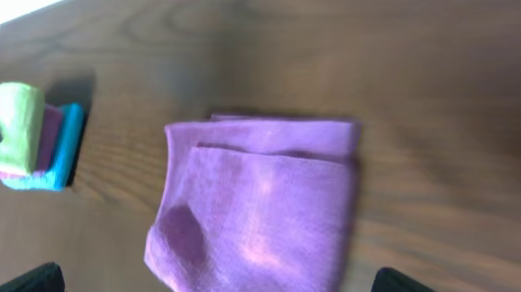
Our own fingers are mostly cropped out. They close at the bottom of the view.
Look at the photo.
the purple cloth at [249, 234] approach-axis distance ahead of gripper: 13 cm.
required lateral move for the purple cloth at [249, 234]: Right.
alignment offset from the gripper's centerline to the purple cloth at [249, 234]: Right 3 cm / down 7 cm.
